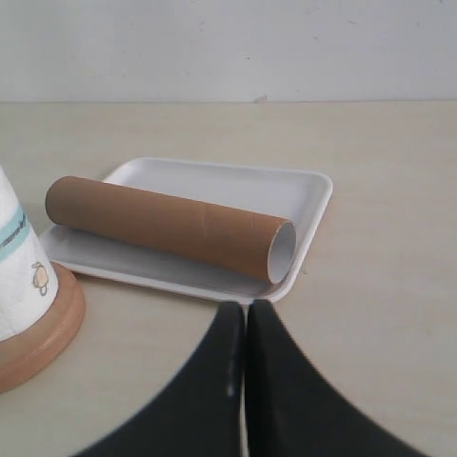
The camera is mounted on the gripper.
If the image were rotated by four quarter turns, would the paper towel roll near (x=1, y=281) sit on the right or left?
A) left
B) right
A
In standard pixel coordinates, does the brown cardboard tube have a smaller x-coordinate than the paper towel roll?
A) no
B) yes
A
